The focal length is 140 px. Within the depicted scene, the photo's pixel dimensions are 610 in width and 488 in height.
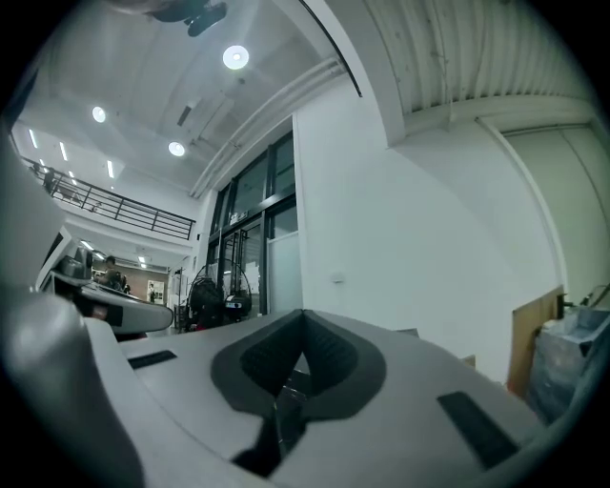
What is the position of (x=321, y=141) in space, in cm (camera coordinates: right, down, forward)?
(22.3, -136.7, 173.7)

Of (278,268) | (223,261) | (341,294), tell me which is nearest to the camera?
(341,294)

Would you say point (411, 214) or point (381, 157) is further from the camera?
point (381, 157)

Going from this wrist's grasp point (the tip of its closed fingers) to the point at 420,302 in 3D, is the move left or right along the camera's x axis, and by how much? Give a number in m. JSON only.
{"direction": "right", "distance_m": 0.814}

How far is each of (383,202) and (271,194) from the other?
2.145 meters

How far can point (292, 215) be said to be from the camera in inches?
90.34

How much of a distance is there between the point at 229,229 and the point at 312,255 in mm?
2563

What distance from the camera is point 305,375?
1.333ft

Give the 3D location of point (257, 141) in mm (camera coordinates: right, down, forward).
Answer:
(-1198, -2509, 3101)

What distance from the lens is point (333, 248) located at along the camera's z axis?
1.306 metres

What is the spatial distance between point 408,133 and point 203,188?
6016 millimetres

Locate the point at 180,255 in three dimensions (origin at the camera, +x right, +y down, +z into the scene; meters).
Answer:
(-4.442, 0.529, 4.162)

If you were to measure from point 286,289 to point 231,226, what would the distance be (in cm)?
212.7

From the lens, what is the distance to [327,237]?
4.472ft

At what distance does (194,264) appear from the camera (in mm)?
3589

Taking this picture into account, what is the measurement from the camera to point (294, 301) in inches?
70.03

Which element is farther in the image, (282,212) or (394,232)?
(282,212)

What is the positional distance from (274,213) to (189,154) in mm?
4156

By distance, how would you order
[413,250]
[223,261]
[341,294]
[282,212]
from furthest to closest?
1. [223,261]
2. [282,212]
3. [341,294]
4. [413,250]

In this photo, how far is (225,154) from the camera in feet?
11.691

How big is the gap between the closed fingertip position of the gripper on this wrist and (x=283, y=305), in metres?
1.982

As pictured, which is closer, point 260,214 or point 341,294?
point 341,294

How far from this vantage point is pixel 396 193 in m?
1.065

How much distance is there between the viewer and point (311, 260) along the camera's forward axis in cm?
140.9

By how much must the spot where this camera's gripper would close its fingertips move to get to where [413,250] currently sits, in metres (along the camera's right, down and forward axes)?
(0.801, 0.014, 0.809)

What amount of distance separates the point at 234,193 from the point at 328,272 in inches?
156.38

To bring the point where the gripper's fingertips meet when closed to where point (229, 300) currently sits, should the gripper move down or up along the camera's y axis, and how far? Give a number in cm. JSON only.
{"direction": "down", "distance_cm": 41.0}
